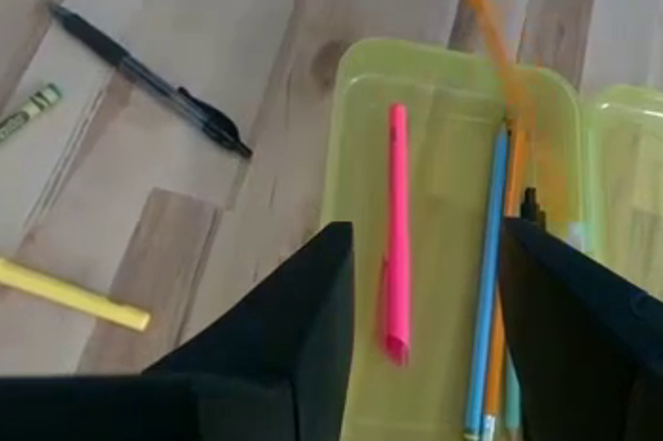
The way the box at [438, 148] must go, vertically in the frame, to land at the pink marker at [396, 224] is down.
Compared with the box at [438, 148], the jaws are further to the left in the image.
